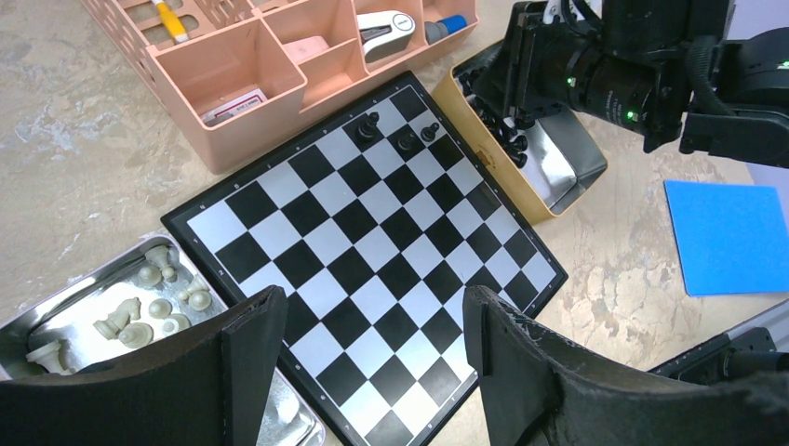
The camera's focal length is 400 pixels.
Measured against the silver tray seen at (59, 321) and the board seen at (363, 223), the gripper tips sit closer to the board.
